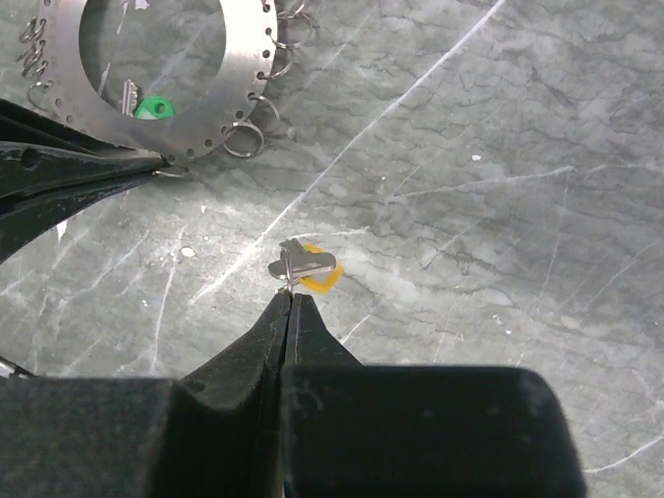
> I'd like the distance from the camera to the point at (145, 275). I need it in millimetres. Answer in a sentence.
Seen from the camera, the point at (145, 275) lies at a depth of 276 mm.
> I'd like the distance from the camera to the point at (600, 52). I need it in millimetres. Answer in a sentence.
Seen from the camera, the point at (600, 52) lies at a depth of 218 mm.
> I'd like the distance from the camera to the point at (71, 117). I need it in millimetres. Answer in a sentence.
Seen from the camera, the point at (71, 117) lies at a depth of 261 mm.
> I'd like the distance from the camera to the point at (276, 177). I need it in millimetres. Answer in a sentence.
Seen from the camera, the point at (276, 177) lies at a depth of 252 mm.
